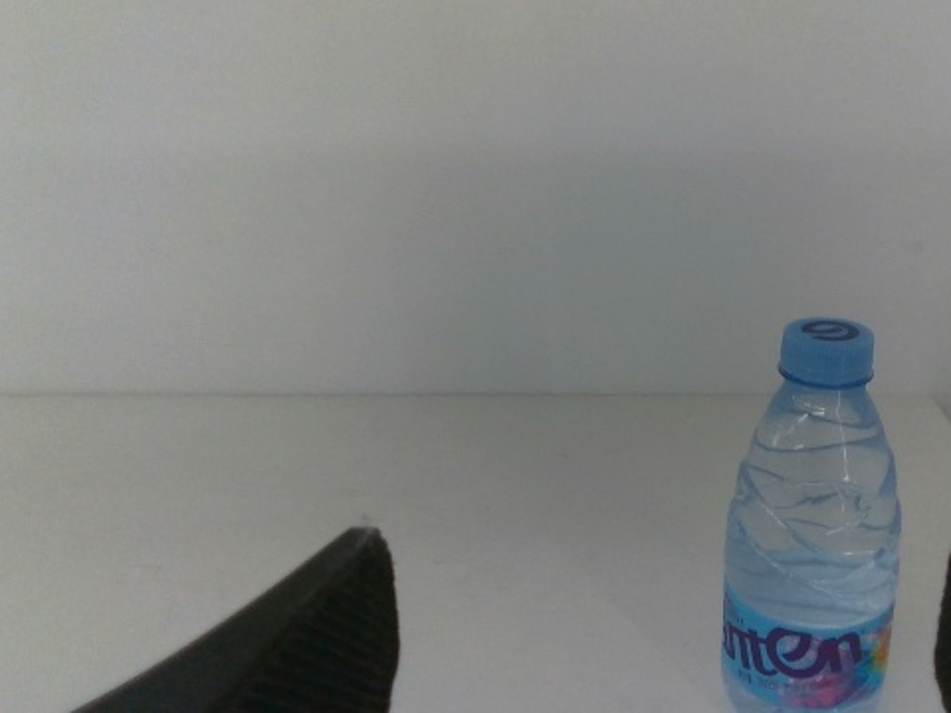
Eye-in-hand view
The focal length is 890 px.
- gripper lateral delta to the bottle at x=813, y=513: right 6 cm
- the bottle at x=813, y=513 forward offset from the fingertips along the gripper's axis: 17 cm
